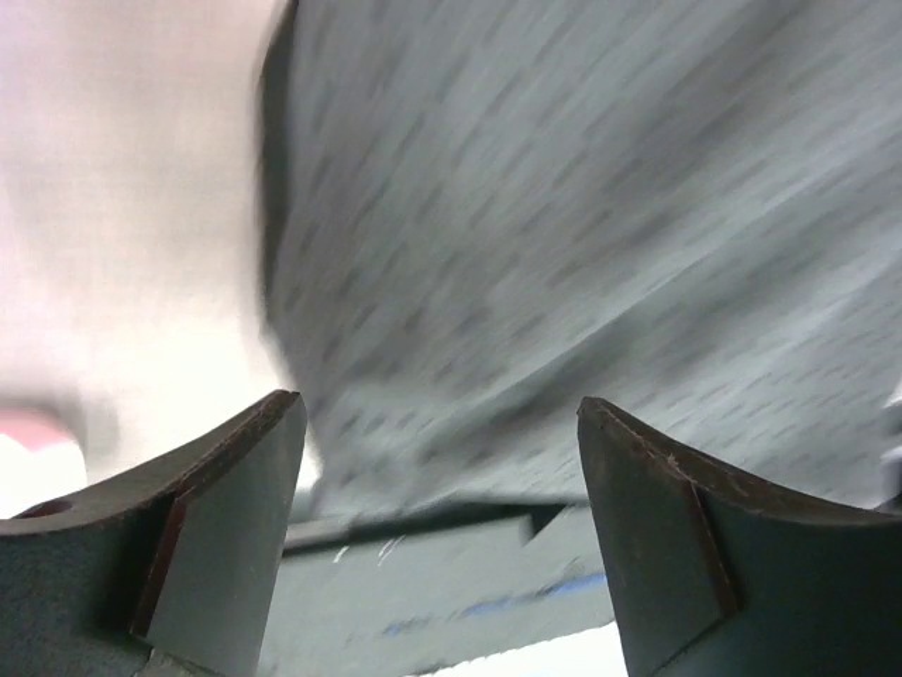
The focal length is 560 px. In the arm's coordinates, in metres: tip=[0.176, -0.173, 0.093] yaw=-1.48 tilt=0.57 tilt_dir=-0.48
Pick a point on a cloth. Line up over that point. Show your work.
Cloth: pixel (627, 203)
Going straight down, the gripper lands at: (372, 310)
Gap right in the image ≈ 0.114 m
Gap up in the image ≈ 0.037 m
Image right, in the arm's axes = (cos(yaw), sin(yaw)) = (cos(-1.48), sin(-1.48)) = (0.091, -0.996)
Image up, in the arm's axes = (-sin(yaw), cos(yaw)) = (0.996, 0.091)
Move = gap right × image right + gap up × image up = 0.114 × (0.091, -0.996) + 0.037 × (0.996, 0.091) = (0.047, -0.110) m
Target = tip + move = (0.176, -0.173) + (0.047, -0.110) = (0.223, -0.283) m
Distance to move = √(0.047² + (-0.110)²) = 0.120 m
Lined up already (within 0.02 m)? 0.120 ≥ 0.02, so no
